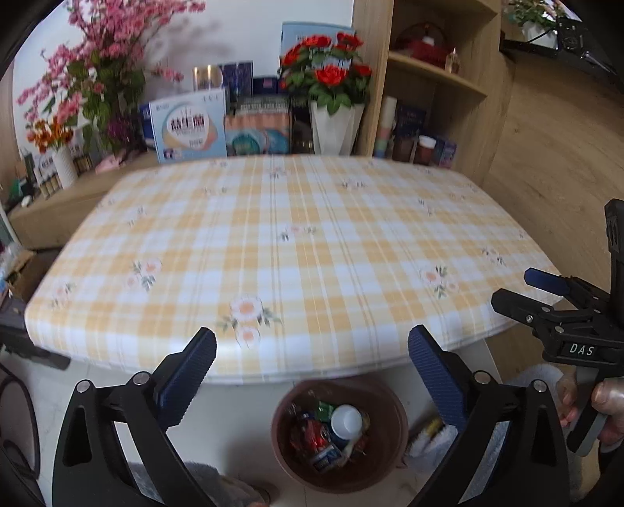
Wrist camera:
Along the camera's viewing axis, pixel 353,455 is 43.5 cm out.
From the viewpoint of this photo, pixel 258,460 is 47.5 cm away.
The scene depth at pixel 434,425 is 40.2 cm.
The distance from the camera to pixel 472,234 comes out to 43.4 cm.
From the viewpoint of this photo, pixel 415,259 is 36.0 cm away.
Seen from the camera, pixel 333,249 lies at a depth of 36.4 cm.
The photo places pixel 183,115 at a depth of 59.0 cm.
